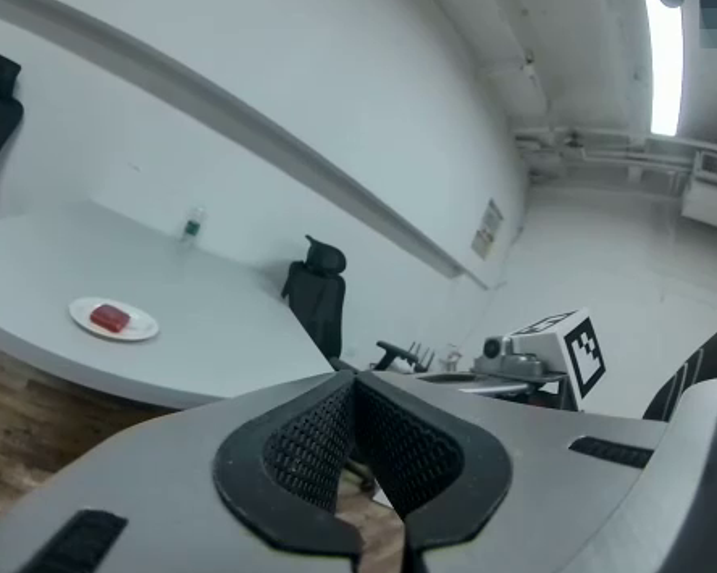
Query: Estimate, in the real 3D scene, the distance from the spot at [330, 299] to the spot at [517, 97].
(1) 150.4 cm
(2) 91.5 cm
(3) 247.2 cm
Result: 3
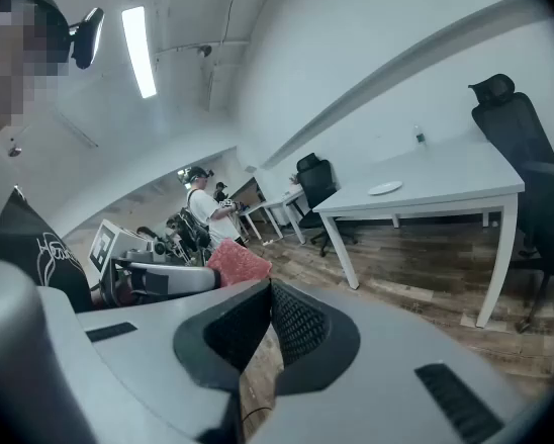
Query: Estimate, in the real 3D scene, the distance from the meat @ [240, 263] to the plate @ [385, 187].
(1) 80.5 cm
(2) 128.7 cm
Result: 1
